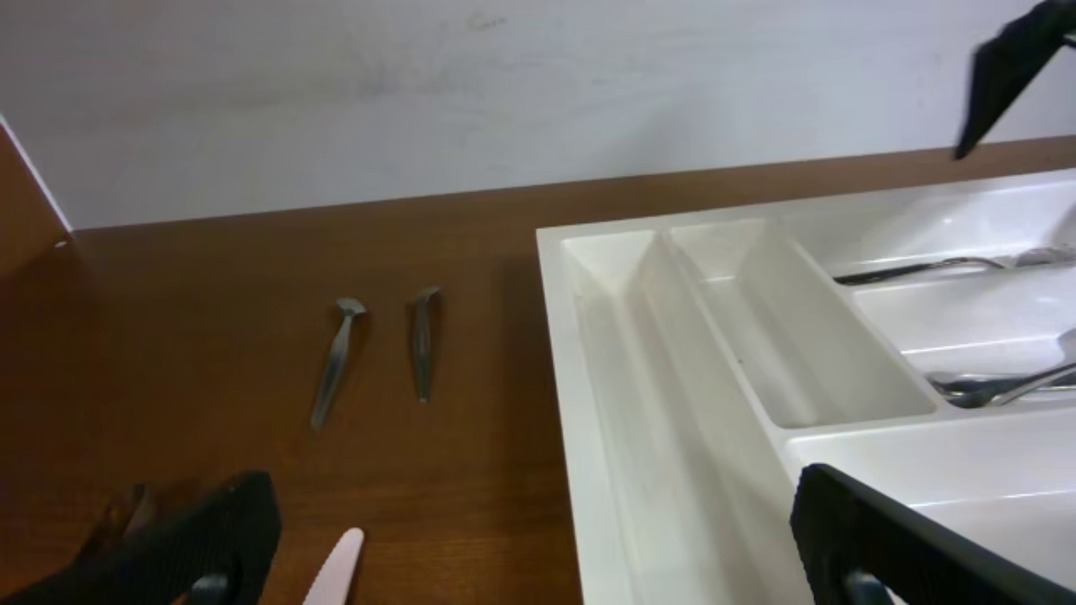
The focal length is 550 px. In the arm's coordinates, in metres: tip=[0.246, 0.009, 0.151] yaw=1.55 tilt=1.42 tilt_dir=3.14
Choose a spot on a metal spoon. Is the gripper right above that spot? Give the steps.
Metal spoon: pixel (348, 305)
Where the gripper would land: below the picture
Offset right in the picture ≈ -0.168 m
Offset up in the picture ≈ 0.300 m
Picture right, in the arm's axes = (cos(yaw), sin(yaw)) = (cos(1.55), sin(1.55)) = (0.021, 1.000)
Picture up, in the arm's axes = (-sin(yaw), cos(yaw)) = (-1.000, 0.021)
Move = offset right × picture right + offset up × picture up = -0.168 × (0.021, 1.000) + 0.300 × (-1.000, 0.021) = (-0.304, -0.162) m
Target = tip + move = (0.246, 0.009) + (-0.304, -0.162) = (-0.058, -0.153) m
Length of the move = √((-0.304)² + (-0.162)²) = 0.344 m
Lined up (within 0.02 m)? 0.344 ≥ 0.02, so no
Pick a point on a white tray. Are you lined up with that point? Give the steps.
White tray: pixel (675, 316)
Where the gripper would land: below the picture
Offset right in the picture ≈ 0.079 m
Offset up in the picture ≈ 0.244 m
Picture right, in the arm's axes = (cos(yaw), sin(yaw)) = (cos(1.55), sin(1.55)) = (0.021, 1.000)
Picture up, in the arm's axes = (-sin(yaw), cos(yaw)) = (-1.000, 0.021)
Move = offset right × picture right + offset up × picture up = 0.079 × (0.021, 1.000) + 0.244 × (-1.000, 0.021) = (-0.242, 0.084) m
Target = tip + move = (0.246, 0.009) + (-0.242, 0.084) = (0.004, 0.093) m
Length of the move = √((-0.242)² + 0.084²) = 0.256 m
Lined up (within 0.02 m)? 0.256 ≥ 0.02, so no
